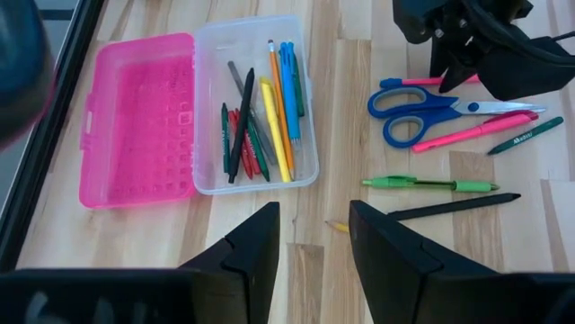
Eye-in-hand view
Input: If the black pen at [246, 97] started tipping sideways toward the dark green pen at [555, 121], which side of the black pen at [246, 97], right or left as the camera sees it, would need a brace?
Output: right
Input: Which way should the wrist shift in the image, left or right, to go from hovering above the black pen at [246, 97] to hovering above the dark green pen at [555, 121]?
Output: right
